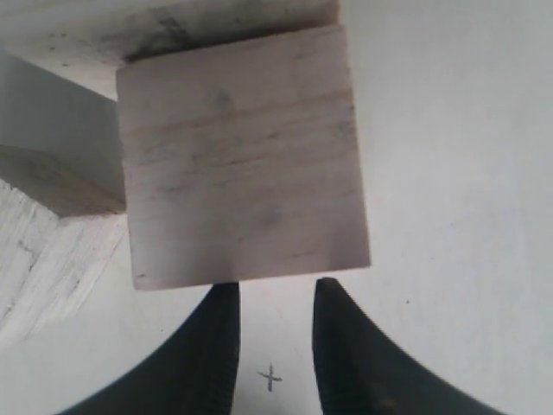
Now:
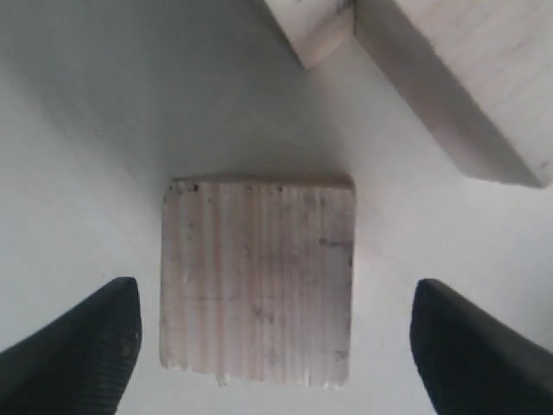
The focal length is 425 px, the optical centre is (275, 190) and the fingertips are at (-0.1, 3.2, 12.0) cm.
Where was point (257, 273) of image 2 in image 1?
out of view
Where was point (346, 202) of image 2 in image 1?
[47, 228]
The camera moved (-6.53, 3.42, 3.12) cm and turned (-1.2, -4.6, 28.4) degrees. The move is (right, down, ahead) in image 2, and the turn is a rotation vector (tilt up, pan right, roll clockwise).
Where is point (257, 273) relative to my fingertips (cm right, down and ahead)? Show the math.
Same point in image 1: out of view, so can't triangulate
Depth by eye ≈ 10.6 cm
Right of the camera = (x − centre x) × depth / focal length = (257 − 275) × 10.6 / 425 = -0.4 cm
Down from the camera = (y − centre y) × depth / focal length = (273 − 190) × 10.6 / 425 = 2.1 cm
From the fingertips = (right, down, depth) − fingertips = (-0.4, 2.1, 10.6) − (-0.1, 3.2, 12.0) = (-0.3, -1.1, -1.4) cm
Would closing now pinch that exact spot? maybe
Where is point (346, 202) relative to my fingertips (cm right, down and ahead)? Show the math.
Same point in image 1: (47, 228)
Lens distortion: small
Without the rotation = (47, 228) rotated by (1.2, 4.6, -28.4) degrees = (130, 310)
Shift in x = 130 − 346 = -216 px
Pixels from centre = 130 − 275 = -145 px
Depth = (focal length × move right − pixels from centre × move ahead) / shift = (425 × (-6.53) − (-145) × 3.12) / (-216) = (-2775.25 − (-452.4)) / (-216) = -2322.85 / (-216) = 10.8 cm
Right of the camera = (x − centre x) × depth / focal length = (346 − 275) × 10.8 / 425 = 1.8 cm
Down from the camera = (y − centre y) × depth / focal length = (202 − 190) × 10.8 / 425 = 0.3 cm
From the fingertips = (right, down, depth) − fingertips = (1.8, 0.3, 10.8) − (-0.1, 3.2, 12.0) = (1.9, -2.9, -1.2) cm
Would closing now pinch that exact spot? no
